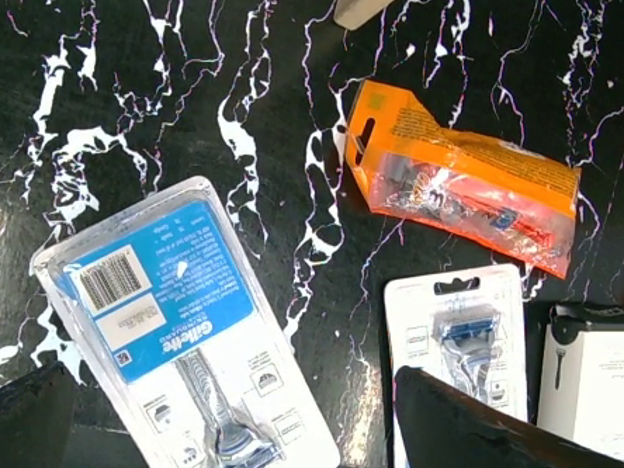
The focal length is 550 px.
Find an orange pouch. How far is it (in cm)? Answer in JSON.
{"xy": [461, 176], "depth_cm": 31.5}
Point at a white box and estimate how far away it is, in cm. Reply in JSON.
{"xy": [595, 380], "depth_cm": 35.0}
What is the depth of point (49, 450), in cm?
12.8
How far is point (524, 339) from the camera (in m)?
0.375
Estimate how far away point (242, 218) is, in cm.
31.2
